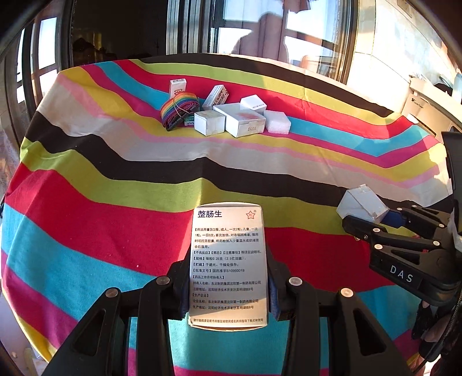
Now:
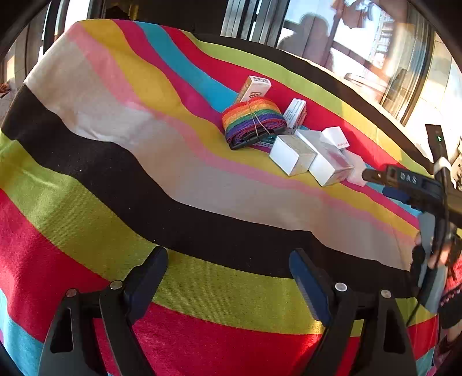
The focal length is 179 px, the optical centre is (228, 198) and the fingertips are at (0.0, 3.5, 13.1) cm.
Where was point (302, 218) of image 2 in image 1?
[203, 152]
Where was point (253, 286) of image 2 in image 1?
[162, 189]
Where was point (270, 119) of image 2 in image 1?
[184, 103]
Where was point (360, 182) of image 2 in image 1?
[283, 131]
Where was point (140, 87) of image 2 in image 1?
[104, 105]
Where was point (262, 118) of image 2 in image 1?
[179, 104]
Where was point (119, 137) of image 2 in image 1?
[94, 131]
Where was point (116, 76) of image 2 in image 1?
[89, 101]
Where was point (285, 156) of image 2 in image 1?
[200, 123]
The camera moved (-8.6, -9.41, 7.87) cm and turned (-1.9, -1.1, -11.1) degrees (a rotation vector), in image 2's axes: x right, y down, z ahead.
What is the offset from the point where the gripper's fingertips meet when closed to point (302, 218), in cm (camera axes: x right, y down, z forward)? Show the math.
Same point in image 1: (203, 152)
Lens distortion: small
Without the rotation = (203, 152) rotated by (1.9, 1.1, 11.1) degrees = (216, 142)
Parallax in x = 216 - 302 = -86 px
Pixels from centre = 216 - 228 = -12 px
Depth = (focal length * move right - pixels from centre * move ahead) / parallax = (179 * (-8.6) - (-12) * 7.87) / (-86) = (-1539.4 - (-94.44)) / (-86) = -1444.96 / (-86) = 16.8 cm
Right of the camera ≈ 7.5 cm
Down from the camera ≈ 2.0 cm
Offset = (right, down, depth) - fingertips = (7.5, 2.0, 16.8) - (0.0, 3.5, 13.1) = (7.5, -1.5, 3.7) cm
Is that point where the fingertips would close? no
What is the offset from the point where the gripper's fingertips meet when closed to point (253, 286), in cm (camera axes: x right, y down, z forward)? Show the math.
Same point in image 1: (162, 189)
Lens distortion: too large to triangulate
Depth ≈ 11.5 cm
Right of the camera ≈ 1.8 cm
Down from the camera ≈ 6.2 cm
Offset = (right, down, depth) - fingertips = (1.8, 6.2, 11.5) - (0.0, 3.5, 13.1) = (1.8, 2.7, -1.6) cm
Is that point where the fingertips would close? no
